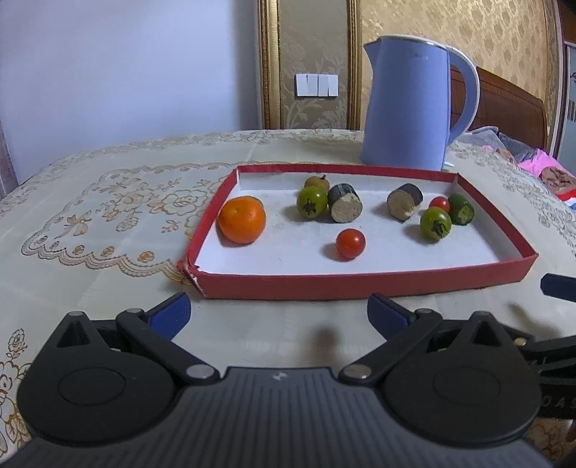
Which direction, left or right, would a camera pan that heads toward the blue electric kettle? right
If one arm comes in from the left edge of the photo and another from the right, which arm is farther from the cream embroidered cloth at 94,234, left or right? right
If you pan a magnifier downward starting at the photo's top edge, which of the red cherry tomato at 351,241 or the blue electric kettle does it pass over first? the blue electric kettle
Scanning upward from the bottom edge of the image, which of the red cherry tomato at 351,241 or the blue electric kettle do you hit last? the blue electric kettle
Would a gripper nudging the blue electric kettle straight to the image's closest side edge push it left or right? right
